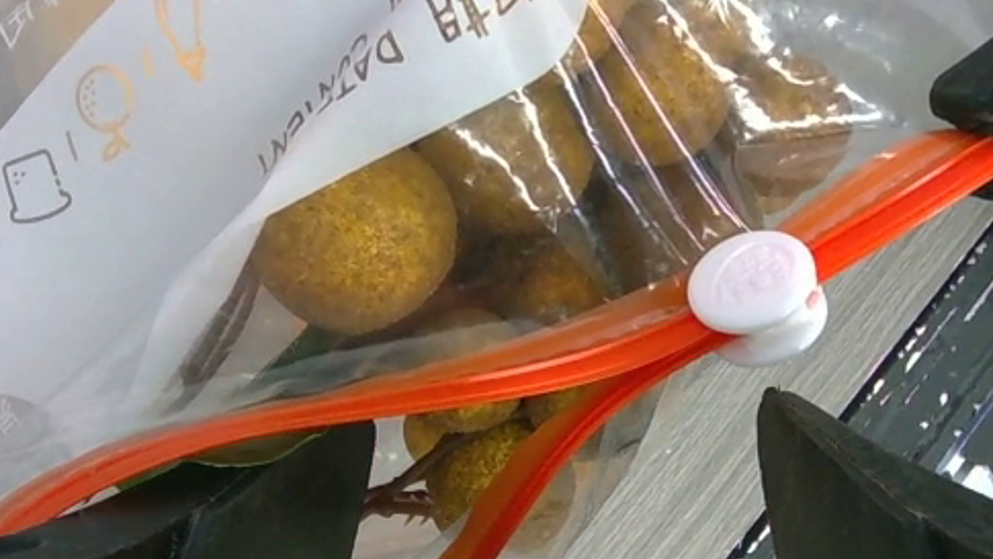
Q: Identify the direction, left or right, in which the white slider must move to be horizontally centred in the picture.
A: left
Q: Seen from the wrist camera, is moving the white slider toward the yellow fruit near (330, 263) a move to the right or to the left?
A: left
